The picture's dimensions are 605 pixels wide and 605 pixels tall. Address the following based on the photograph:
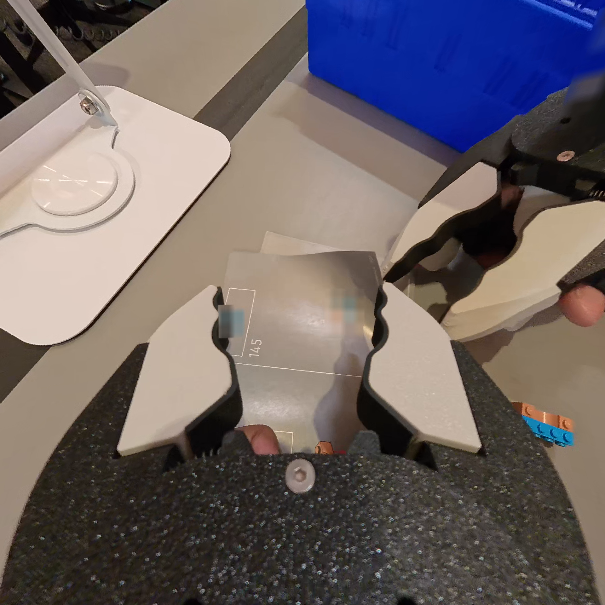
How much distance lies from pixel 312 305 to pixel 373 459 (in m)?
0.138

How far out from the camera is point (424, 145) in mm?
257

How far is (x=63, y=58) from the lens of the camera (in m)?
0.192

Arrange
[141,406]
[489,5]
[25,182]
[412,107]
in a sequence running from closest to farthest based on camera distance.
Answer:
[141,406] < [489,5] < [25,182] < [412,107]

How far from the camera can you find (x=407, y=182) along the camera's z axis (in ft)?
0.786

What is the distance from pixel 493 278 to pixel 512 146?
0.259 feet

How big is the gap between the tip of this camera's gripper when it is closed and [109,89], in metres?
0.297

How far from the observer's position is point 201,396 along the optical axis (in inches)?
2.72

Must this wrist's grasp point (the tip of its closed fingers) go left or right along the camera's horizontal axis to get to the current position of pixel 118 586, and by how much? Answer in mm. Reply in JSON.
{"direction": "left", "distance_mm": 26}

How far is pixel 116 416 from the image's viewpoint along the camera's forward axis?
0.211 ft

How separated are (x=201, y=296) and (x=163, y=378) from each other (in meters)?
0.046

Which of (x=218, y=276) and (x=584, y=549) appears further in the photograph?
(x=218, y=276)

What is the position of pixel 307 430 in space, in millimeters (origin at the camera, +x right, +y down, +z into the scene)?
(3, 79, 156)

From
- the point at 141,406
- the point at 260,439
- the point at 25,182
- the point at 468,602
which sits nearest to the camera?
the point at 468,602

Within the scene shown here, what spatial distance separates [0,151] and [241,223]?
222 mm

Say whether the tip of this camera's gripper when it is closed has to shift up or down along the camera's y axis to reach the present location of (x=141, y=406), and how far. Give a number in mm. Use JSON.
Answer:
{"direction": "down", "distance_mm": 37}

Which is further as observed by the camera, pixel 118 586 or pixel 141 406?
pixel 141 406

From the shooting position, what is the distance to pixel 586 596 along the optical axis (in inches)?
1.55

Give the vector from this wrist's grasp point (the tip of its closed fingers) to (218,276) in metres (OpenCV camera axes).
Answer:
(-0.064, -0.011, 0.052)

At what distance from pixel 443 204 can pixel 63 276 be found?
0.867 feet

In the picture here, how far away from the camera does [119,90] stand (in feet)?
0.825

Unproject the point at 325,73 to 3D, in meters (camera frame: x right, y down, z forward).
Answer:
(0.025, -0.246, 0.272)

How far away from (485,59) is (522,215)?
138 mm

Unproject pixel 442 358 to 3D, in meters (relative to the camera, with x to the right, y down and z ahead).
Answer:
(0.045, 0.018, 0.081)

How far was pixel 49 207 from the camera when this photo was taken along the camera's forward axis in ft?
0.637

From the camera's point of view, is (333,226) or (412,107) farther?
(412,107)

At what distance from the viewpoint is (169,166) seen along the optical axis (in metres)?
0.224
